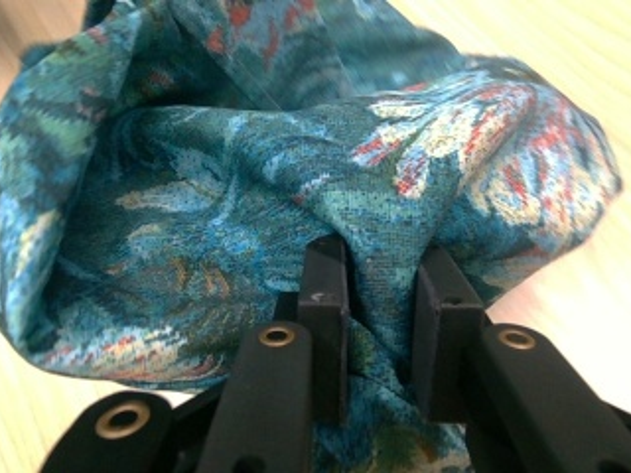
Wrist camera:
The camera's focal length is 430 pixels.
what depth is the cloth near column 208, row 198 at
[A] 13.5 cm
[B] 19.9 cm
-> [A]
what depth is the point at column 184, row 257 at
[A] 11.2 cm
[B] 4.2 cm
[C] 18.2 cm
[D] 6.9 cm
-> [A]
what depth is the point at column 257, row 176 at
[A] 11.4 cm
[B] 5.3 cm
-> [A]
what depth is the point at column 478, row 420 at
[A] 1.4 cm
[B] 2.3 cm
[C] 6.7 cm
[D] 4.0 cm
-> [C]
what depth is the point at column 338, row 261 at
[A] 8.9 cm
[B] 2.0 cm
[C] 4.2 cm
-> [A]
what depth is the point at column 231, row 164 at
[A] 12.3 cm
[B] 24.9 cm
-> [A]
